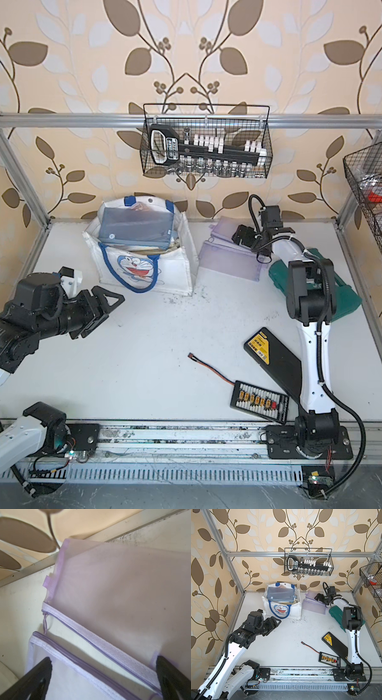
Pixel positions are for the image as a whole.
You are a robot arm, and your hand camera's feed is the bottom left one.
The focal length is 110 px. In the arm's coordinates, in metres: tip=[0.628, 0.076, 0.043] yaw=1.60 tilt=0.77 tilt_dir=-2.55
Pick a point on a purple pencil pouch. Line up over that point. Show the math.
Purple pencil pouch: at (137, 595)
Spot straight below the gripper: (113, 655)
Gap right in the image ≈ 0.028 m
Gap up in the image ≈ 0.060 m
Image right, in the arm's axes = (cos(yaw), sin(yaw)) = (cos(1.60), sin(1.60)) = (-0.029, 1.000)
Image up, in the arm's axes = (-sin(yaw), cos(yaw)) = (-1.000, -0.029)
Move = gap right × image right + gap up × image up = 0.028 × (-0.029, 1.000) + 0.060 × (-1.000, -0.029) = (-0.061, 0.026) m
New position = tip + move = (0.628, 0.076) + (-0.061, 0.026) = (0.567, 0.102) m
Distance to move = √((-0.061)² + 0.026²) = 0.066 m
Lined up before moving (within 0.02 m)? 0.066 ≥ 0.02, so no
